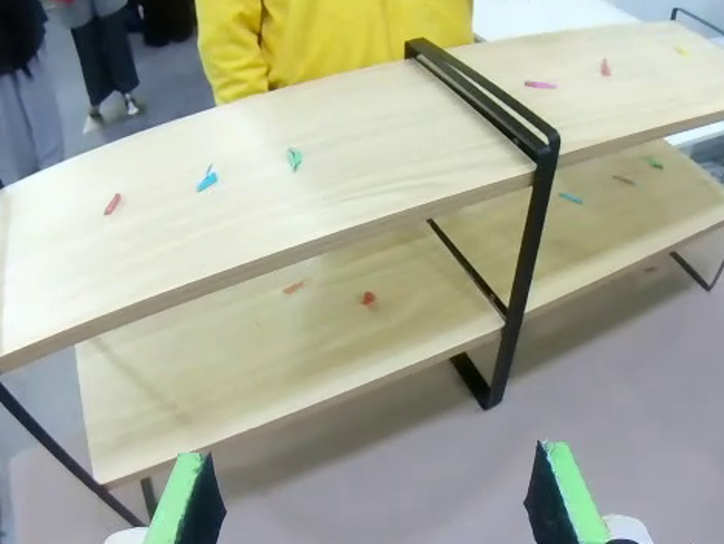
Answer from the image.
Input: Using depth, how far is the surface at 59,53 from the shelves at pixel 331,166, in cm?
Output: 424.8 cm
Input: How far is it from the surface at 399,402 over to the surface at 377,251, in cm?
Output: 18.4 cm
Input: From this vantage point, how far off is the surface at 377,251, in cm?
Output: 58.8 cm
Input: What's the depth to the surface at 646,354, in cm?
Output: 65.9 cm
Input: Find how much deeper the surface at 358,249 is than the shelves at pixel 331,166 in this image. Report lengths in cm.
Output: 20.0 cm
Input: Depth check: which is nearer the camera, the surface at 59,53 or the surface at 187,419?
Output: the surface at 187,419
Input: Estimate how far from the lens the surface at 399,402 is. Report lengths in cm.
Output: 64.1 cm
